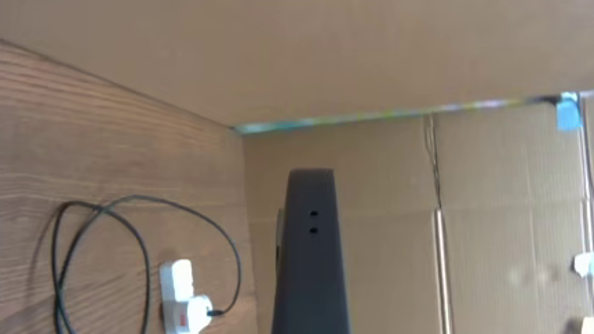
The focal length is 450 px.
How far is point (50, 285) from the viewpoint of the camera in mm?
471

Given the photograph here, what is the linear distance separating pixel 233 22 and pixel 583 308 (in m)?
0.902

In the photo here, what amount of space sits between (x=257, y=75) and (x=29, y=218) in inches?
13.60

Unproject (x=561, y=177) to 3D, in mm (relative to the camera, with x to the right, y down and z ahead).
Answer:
(557, 21, 917)

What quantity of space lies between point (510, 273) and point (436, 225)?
187 millimetres

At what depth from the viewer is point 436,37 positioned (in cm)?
56.0

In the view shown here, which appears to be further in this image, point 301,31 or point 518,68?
point 518,68

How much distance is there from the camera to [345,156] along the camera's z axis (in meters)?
1.024

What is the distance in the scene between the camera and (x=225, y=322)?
2.893ft

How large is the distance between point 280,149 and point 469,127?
42.6 centimetres

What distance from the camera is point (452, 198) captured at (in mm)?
964

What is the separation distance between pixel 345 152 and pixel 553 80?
1.430 ft

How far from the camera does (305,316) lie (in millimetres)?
77

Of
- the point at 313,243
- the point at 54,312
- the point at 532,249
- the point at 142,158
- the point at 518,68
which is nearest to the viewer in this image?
the point at 313,243

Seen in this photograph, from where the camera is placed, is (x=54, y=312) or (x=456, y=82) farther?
(x=456, y=82)

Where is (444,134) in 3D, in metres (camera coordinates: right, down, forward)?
(0.323, -0.070, 0.975)

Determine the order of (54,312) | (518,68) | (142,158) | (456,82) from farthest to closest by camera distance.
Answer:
(456,82)
(518,68)
(142,158)
(54,312)

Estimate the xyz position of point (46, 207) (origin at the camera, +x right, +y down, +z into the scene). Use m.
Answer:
(-0.266, 0.044, 0.481)

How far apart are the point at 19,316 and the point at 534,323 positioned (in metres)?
0.930

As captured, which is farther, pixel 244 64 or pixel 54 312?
pixel 244 64

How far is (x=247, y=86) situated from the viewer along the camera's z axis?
2.328 feet

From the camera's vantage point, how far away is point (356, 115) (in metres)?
0.987

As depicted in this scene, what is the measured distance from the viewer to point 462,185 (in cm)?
96.1
